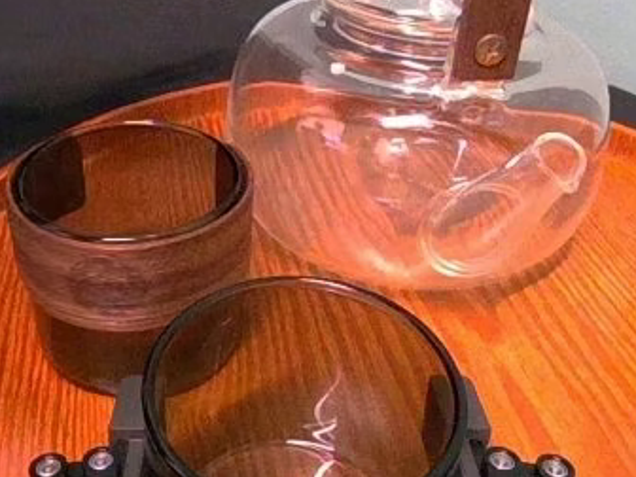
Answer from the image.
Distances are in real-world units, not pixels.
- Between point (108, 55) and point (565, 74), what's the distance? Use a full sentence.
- Taking depth into account, point (108, 55) and point (565, 74) are 27.6 centimetres apart.
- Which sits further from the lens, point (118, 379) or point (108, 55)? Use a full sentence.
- Of point (108, 55) and point (118, 379), the more remote from the camera is point (108, 55).
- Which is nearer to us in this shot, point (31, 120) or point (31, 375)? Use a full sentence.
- Of point (31, 375) and point (31, 120), the one nearer the lens is point (31, 375).
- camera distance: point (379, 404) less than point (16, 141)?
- Yes
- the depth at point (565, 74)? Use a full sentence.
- The image puts point (565, 74) at a depth of 25.4 centimetres.
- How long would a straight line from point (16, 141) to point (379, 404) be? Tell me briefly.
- Straight-line distance, point (16, 141) to point (379, 404): 23.6 centimetres.
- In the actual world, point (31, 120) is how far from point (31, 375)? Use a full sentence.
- The actual distance between point (31, 120) and point (31, 375) is close to 17.8 centimetres.
